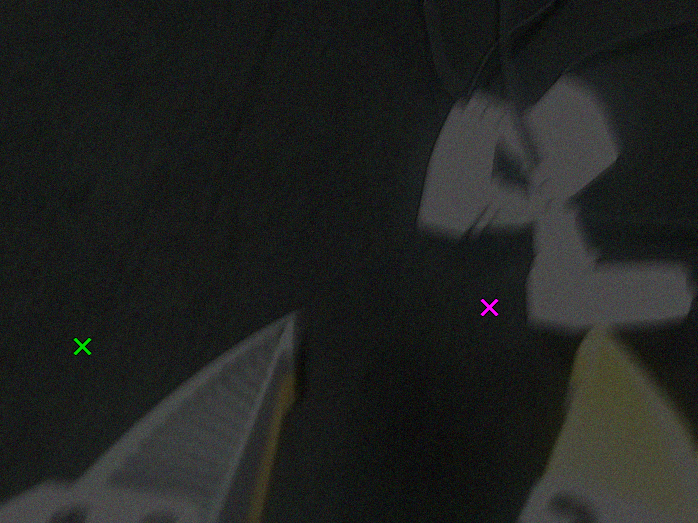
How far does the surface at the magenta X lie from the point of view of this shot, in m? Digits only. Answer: 0.214
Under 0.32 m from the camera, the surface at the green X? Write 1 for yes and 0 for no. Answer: 1
